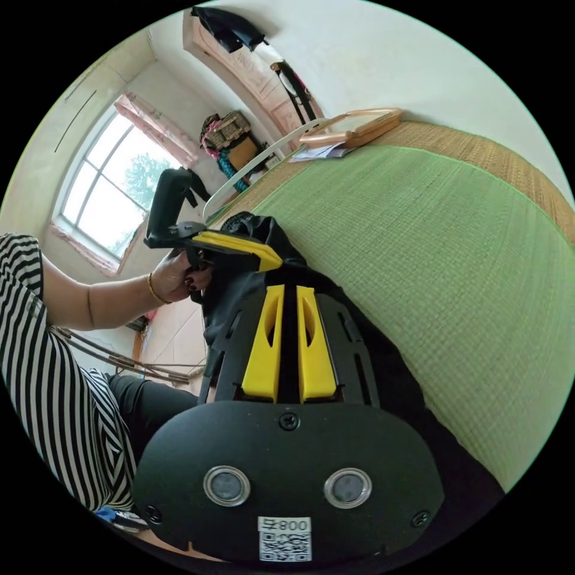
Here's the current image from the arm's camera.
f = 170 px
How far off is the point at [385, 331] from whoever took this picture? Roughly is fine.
The depth is 24 cm.
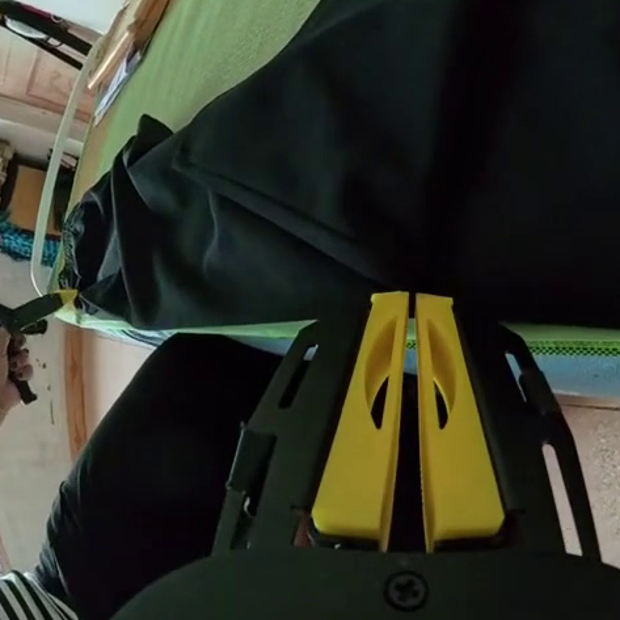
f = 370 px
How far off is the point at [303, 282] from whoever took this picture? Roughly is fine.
The depth is 31 cm.
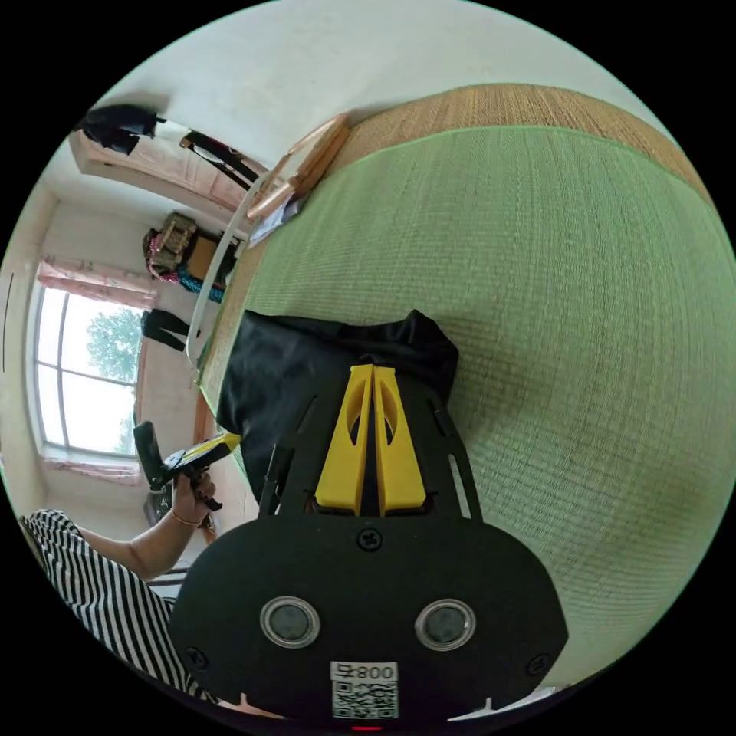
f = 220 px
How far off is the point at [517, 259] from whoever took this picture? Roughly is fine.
The depth is 22 cm.
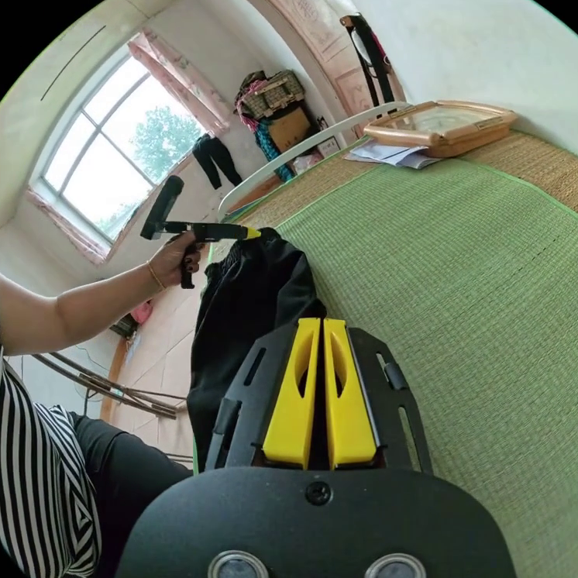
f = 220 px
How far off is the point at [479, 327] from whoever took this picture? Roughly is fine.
The depth is 23 cm.
